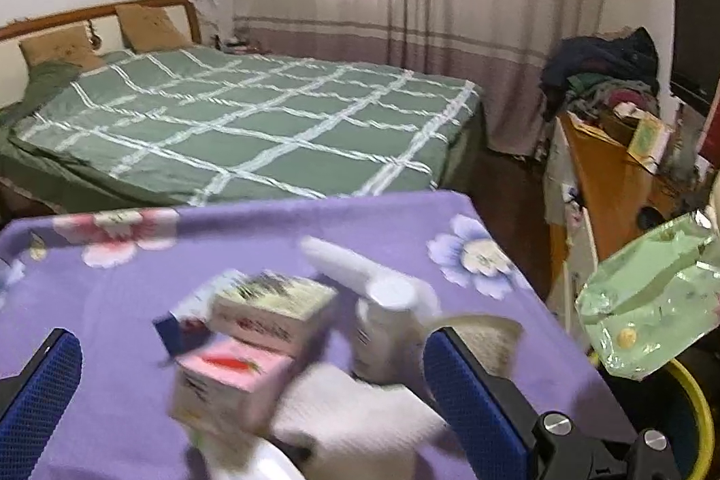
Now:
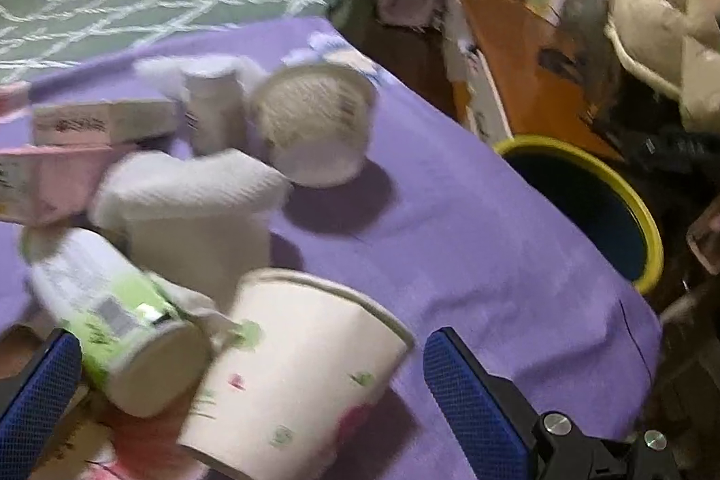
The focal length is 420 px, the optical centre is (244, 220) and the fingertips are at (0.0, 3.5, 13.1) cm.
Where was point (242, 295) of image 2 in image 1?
out of view
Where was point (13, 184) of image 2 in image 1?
[213, 402]
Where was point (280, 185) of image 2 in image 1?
[440, 430]
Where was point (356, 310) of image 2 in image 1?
out of view
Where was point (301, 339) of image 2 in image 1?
out of view
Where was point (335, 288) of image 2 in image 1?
out of view
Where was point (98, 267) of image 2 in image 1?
out of view
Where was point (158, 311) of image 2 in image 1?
out of view
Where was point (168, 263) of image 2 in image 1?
out of view
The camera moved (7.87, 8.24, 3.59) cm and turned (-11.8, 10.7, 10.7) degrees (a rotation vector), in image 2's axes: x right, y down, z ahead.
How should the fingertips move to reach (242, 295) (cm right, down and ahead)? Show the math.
In image 1: out of view, so can't triangulate
Depth: about 18.6 cm
Right of the camera = (x - centre x) * depth / focal length = (242 - 244) * 18.6 / 420 = -0.1 cm
Down from the camera = (y - centre y) * depth / focal length = (295 - 220) * 18.6 / 420 = 3.3 cm
Offset = (right, down, depth) - fingertips = (-0.1, 3.3, 18.6) - (0.0, 3.5, 13.1) = (-0.1, -0.2, 5.5) cm
Would the fingertips close on that exact spot? no
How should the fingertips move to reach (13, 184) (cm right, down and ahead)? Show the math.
In image 1: (213, 402)
Lens distortion: too large to triangulate
Depth: about 19.7 cm
Right of the camera: about -12.2 cm
Down from the camera: about -1.9 cm
Offset = (right, down, depth) - fingertips = (-12.2, -1.9, 19.7) - (0.0, 3.5, 13.1) = (-12.2, -5.4, 6.6) cm
Would the fingertips close on that exact spot? no
